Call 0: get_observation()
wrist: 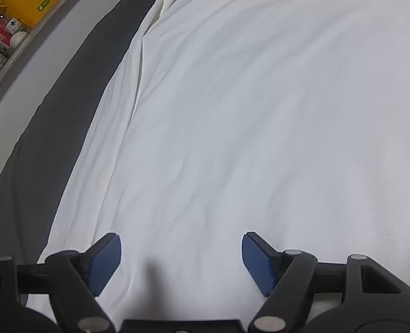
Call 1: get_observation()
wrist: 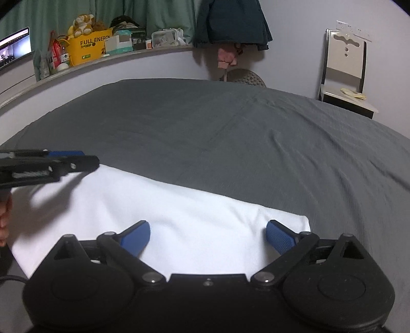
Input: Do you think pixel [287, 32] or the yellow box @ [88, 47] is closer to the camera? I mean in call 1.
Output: The yellow box @ [88, 47]
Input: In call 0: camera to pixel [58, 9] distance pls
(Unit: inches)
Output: About 29 inches
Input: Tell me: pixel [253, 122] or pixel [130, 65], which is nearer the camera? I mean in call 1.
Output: Pixel [253, 122]
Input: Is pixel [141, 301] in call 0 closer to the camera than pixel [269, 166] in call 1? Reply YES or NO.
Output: YES
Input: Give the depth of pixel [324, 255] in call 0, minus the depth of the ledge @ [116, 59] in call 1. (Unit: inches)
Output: -24 inches
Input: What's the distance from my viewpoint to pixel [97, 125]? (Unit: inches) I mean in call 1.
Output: About 15 inches
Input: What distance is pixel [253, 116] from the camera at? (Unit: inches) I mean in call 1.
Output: About 15 inches
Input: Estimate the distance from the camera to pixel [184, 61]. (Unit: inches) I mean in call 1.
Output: About 48 inches
